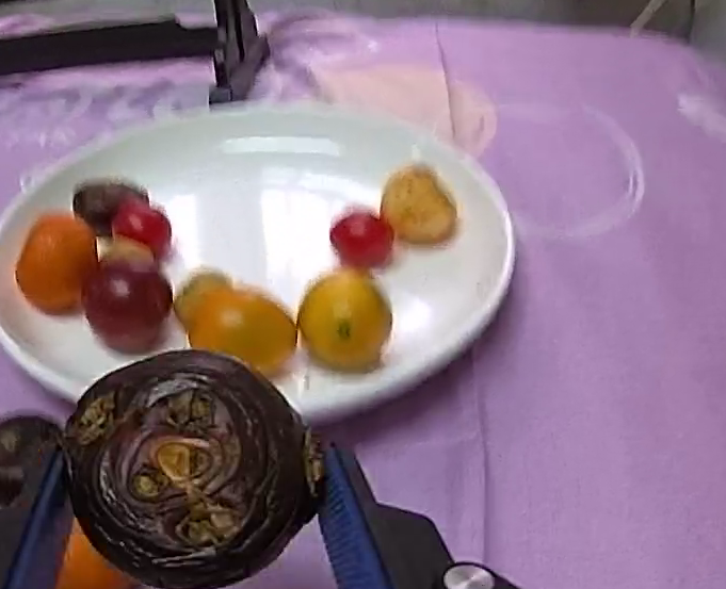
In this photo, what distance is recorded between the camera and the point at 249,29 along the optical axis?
511mm

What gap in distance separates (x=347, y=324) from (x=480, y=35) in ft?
1.31

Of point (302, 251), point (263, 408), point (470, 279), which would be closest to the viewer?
point (263, 408)

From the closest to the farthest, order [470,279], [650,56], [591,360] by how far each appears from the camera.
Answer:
[591,360] < [470,279] < [650,56]

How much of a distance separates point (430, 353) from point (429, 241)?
0.10m

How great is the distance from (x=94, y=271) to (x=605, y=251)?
24.8 cm

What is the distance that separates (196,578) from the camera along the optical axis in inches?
3.89

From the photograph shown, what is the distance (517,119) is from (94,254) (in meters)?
0.29

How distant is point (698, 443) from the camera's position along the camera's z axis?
0.23 m

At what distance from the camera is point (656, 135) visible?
412 mm

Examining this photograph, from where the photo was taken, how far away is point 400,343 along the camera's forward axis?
0.905 feet

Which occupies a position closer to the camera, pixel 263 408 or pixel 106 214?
pixel 263 408

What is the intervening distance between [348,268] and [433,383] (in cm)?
8.1

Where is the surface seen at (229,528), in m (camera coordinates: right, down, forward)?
(-0.020, 0.038, 0.099)

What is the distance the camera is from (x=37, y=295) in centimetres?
26.8

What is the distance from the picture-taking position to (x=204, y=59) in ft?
1.79

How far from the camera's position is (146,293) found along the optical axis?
25.7 cm

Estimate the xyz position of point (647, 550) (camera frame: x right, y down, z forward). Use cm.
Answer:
(10.4, 8.6, 20.3)

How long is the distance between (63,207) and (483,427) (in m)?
0.25

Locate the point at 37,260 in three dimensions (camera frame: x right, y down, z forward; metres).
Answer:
(-0.142, -0.015, 0.264)

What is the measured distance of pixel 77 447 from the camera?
0.11 m

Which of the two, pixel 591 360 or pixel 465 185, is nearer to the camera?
pixel 591 360

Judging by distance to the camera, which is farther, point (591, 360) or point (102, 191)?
point (102, 191)
